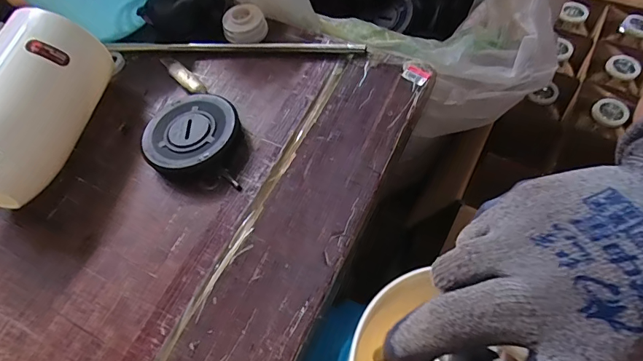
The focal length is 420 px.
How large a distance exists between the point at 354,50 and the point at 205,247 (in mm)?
370

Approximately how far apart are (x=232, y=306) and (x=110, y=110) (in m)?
0.366

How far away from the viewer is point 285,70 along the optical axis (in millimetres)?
648

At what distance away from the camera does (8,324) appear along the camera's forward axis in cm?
48.7

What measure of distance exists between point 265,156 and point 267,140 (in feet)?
0.082

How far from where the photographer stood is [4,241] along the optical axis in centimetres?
54.2

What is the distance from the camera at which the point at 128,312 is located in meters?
0.481

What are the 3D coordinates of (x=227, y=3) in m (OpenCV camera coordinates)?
(-0.157, -0.298, 0.705)

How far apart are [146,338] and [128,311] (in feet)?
0.134

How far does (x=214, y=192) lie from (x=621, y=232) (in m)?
0.464

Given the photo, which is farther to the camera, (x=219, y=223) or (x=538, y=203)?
(x=219, y=223)

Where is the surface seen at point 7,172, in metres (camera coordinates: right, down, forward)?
(-0.404, -0.010, 0.541)

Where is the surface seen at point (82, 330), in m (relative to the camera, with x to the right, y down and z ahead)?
(-0.271, 0.170, 0.477)

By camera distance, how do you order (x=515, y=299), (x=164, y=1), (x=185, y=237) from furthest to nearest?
(x=164, y=1)
(x=185, y=237)
(x=515, y=299)

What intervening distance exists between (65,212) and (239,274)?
26.1 centimetres

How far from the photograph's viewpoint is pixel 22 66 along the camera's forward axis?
0.516 meters

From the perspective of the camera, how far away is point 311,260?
1.616 ft

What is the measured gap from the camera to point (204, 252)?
1.659ft

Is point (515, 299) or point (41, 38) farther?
point (41, 38)

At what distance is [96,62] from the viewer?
0.575m

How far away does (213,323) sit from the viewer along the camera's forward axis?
1.525 ft

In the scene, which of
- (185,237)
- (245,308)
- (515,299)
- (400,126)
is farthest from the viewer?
(400,126)
